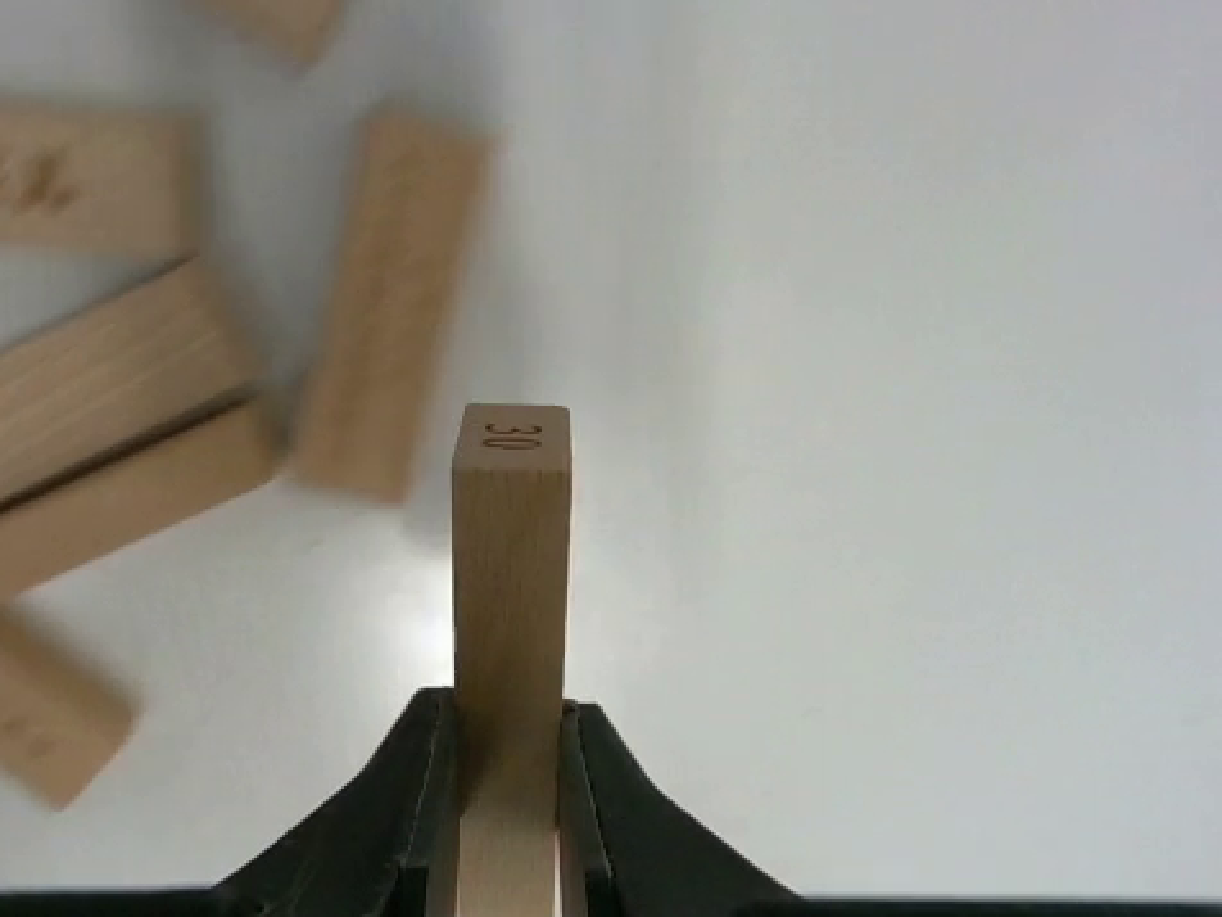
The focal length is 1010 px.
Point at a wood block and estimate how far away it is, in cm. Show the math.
Pixel: (512, 466)
Endpoints: (458, 666), (560, 666)
Size in the image = 560 - 458 = 102 px
True size: about 1.3 cm
Depth = focal length * true size / size in the image = 1010 * 1.3 / 102 = 12.9 cm
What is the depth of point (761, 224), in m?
0.214
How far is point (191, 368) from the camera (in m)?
0.190
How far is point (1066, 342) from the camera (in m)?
0.232
